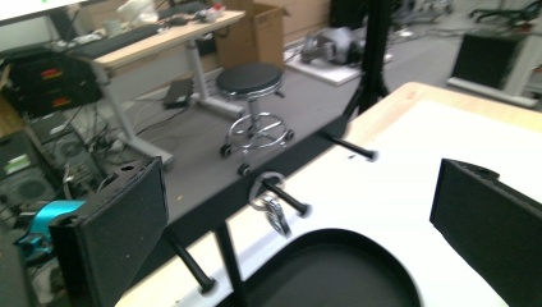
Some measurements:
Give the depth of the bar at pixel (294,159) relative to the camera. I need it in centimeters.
20.3 cm.

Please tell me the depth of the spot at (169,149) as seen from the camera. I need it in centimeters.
171.3 cm.

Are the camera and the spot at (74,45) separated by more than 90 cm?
Yes.

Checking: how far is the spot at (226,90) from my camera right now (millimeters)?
1182 mm.

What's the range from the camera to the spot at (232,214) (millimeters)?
181 mm.

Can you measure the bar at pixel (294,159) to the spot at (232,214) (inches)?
2.3 in.

